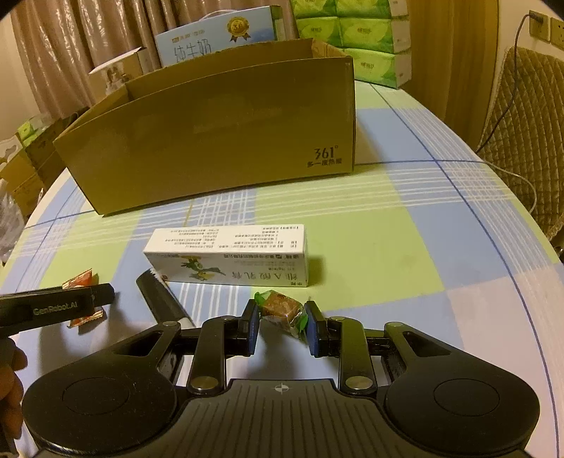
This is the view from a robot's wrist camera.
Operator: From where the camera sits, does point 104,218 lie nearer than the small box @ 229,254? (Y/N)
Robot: N
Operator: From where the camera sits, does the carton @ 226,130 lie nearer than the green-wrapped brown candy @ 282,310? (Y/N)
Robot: N
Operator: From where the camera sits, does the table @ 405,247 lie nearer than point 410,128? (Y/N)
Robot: Y
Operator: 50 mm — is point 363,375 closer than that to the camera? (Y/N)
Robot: N
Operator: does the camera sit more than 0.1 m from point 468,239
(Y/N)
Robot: Y
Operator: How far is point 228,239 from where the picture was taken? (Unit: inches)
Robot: 7.1 in or so.
